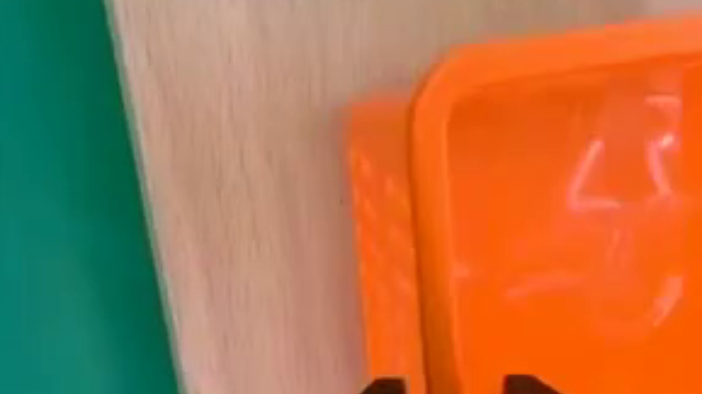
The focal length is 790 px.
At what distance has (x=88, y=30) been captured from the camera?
0.25 meters

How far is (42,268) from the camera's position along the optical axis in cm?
26.2

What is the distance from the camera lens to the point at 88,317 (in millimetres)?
271

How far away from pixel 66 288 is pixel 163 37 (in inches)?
6.88

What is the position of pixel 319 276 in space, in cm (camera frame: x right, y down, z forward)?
(-0.5, 1.3, 13.1)

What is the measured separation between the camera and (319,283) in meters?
0.13

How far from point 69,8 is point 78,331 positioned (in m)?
0.10

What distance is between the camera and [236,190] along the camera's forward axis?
0.403 feet

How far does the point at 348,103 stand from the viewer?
12.6 centimetres

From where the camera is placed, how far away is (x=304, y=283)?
0.427 feet

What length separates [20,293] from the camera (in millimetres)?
261

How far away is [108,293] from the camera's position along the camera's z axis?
272mm

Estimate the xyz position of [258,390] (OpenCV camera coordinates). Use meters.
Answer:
(-0.015, 0.032, 0.131)

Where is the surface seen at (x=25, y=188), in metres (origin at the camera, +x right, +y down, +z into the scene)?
(-0.103, -0.002, 0.255)
